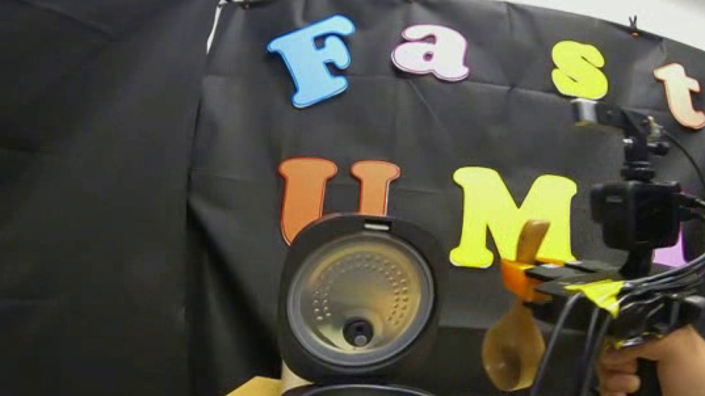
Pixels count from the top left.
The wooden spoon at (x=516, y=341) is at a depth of 387 mm.
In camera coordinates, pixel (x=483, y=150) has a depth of 1101 mm.
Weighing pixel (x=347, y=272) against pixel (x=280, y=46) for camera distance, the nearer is pixel (x=347, y=272).
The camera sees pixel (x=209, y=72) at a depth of 1204 mm.
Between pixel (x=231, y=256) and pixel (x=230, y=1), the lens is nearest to pixel (x=231, y=256).
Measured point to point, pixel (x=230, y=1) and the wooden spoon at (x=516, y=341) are 1464 mm apart.
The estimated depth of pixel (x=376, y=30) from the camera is 1215 mm.
